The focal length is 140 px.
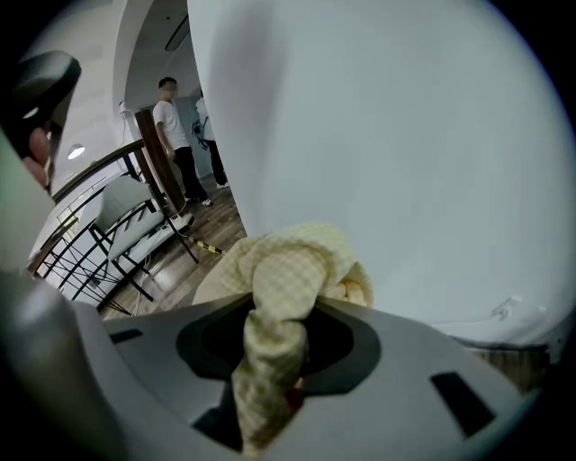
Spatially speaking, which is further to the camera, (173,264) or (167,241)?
(167,241)

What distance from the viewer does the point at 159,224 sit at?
62.3 cm

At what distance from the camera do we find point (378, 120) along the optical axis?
0.140 m

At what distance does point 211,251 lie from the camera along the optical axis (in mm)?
1005

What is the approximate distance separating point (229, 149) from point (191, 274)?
2.971ft

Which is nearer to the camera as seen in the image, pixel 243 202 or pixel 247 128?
pixel 247 128

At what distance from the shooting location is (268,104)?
0.204m

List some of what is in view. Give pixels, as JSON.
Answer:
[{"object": "cloth", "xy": [285, 285]}]

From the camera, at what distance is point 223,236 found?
44.78 inches

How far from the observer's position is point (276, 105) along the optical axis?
19.8 centimetres

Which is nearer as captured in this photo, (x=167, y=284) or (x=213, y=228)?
(x=167, y=284)

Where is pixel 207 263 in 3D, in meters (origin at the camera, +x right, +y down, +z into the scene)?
(-0.545, 0.252, 0.910)

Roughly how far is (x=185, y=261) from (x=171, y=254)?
260 mm

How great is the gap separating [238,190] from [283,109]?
0.274m

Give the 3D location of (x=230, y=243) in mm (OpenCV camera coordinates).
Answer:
(-407, 116, 1046)

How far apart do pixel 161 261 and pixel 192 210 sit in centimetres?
95.6

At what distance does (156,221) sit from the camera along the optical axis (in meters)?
0.618

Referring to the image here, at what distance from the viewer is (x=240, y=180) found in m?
0.380
